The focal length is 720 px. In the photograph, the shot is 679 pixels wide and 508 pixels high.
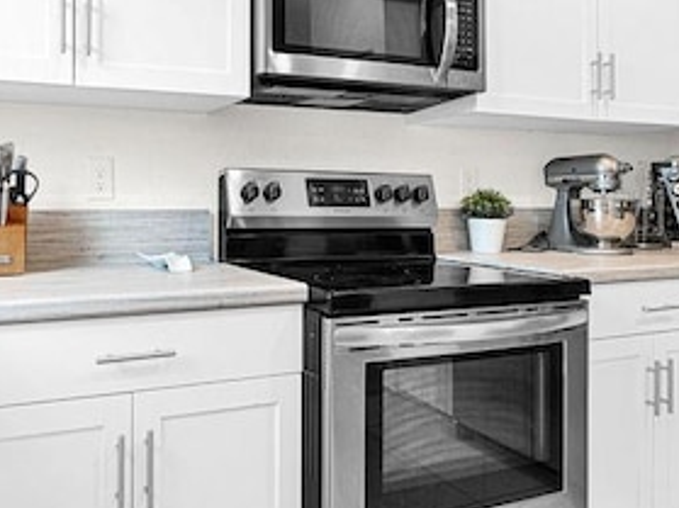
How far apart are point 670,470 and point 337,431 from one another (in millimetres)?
1284

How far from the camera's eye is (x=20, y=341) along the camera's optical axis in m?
1.32

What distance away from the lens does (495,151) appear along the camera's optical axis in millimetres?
2803

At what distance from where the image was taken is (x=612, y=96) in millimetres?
2627

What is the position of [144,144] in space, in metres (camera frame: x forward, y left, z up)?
(2.06, 0.59, 0.33)

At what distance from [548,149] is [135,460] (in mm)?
2121

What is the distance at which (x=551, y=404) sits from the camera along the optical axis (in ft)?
6.34

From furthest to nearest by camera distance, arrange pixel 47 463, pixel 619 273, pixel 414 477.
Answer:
pixel 619 273 → pixel 414 477 → pixel 47 463

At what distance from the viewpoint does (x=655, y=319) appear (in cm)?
230

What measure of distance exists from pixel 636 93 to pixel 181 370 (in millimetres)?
1994

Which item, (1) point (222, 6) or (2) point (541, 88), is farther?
(2) point (541, 88)

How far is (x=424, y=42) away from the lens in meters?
2.11

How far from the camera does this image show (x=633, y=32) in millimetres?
2672

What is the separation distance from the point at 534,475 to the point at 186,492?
2.92 feet

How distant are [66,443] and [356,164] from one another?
54.8 inches

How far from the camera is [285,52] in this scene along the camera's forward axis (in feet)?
6.09

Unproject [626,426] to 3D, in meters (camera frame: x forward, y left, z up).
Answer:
(2.25, -0.80, -0.49)

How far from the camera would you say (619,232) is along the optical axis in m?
2.67

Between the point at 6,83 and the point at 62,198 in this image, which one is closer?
the point at 6,83

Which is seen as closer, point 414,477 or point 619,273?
point 414,477

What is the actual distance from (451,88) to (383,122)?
39cm

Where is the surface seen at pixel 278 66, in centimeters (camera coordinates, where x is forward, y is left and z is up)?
(184, 16, 49)

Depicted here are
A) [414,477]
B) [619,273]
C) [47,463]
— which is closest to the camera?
[47,463]
